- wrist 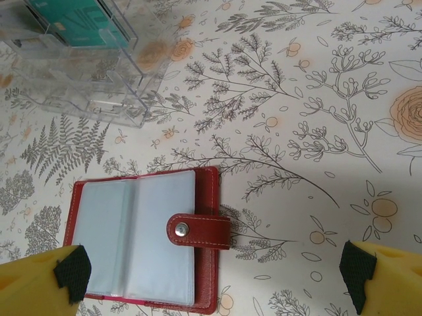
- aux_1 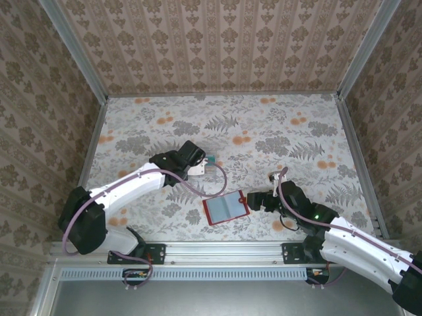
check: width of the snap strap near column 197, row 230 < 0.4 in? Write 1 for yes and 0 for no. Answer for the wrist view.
0
